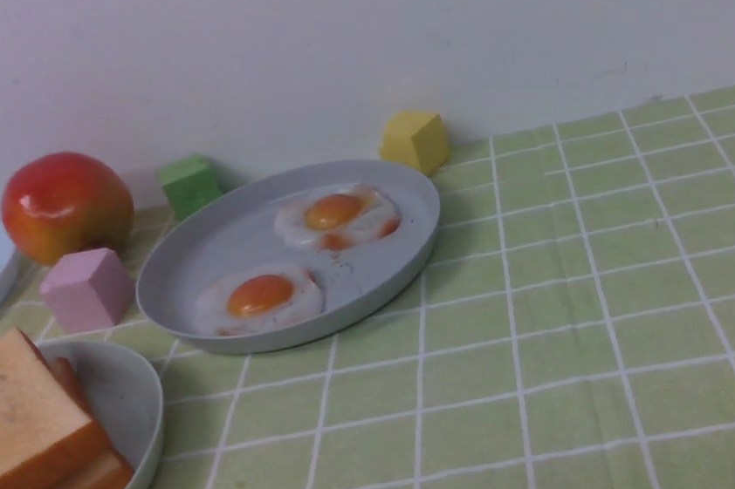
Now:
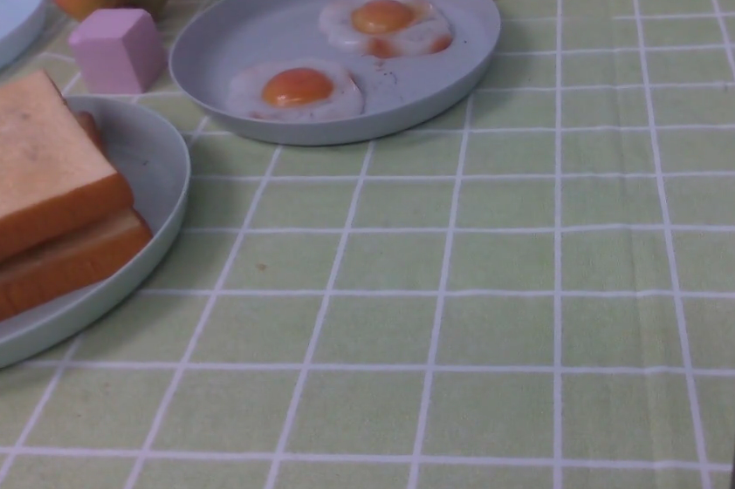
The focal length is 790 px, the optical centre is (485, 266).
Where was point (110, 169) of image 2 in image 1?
[85, 418]
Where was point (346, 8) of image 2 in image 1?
[299, 209]
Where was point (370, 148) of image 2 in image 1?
[334, 342]
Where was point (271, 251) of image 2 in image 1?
[249, 465]
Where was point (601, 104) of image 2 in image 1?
[544, 259]
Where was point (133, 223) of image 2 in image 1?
[113, 464]
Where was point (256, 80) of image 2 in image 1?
[220, 295]
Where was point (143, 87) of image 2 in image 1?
[114, 320]
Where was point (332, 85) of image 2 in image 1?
[292, 287]
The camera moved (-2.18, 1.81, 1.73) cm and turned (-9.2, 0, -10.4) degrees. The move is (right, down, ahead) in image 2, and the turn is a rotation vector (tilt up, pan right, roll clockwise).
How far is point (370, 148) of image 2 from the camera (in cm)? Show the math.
In image 1: (334, 342)
Lens distortion: small
Without the rotation = (334, 342) rotated by (9.2, 0, 10.4) degrees = (334, 187)
Parallax in y = 187 - 148 = 39 px
Pixels from centre = 187 - 266 = -79 px
Depth = (focal length × move down - pixels from centre × move ahead) / parallax = (790 × 1.81 - (-79) × 1.73) / 39 = (1429.9 - (-136.67)) / 39 = 1566.57 / 39 = 40.2 cm
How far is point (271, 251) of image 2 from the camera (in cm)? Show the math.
In image 1: (249, 465)
Lens distortion: small
Without the rotation = (249, 465) rotated by (9.2, 0, 10.4) degrees = (234, 291)
Parallax in y = 291 - 251 = 40 px
Pixels from centre = 291 - 266 = 25 px
Depth = (focal length × move down - pixels from centre × move ahead) / parallax = (790 × 1.81 - 25 × 1.73) / 40 = (1429.9 - 43.25) / 40 = 1386.65 / 40 = 34.7 cm
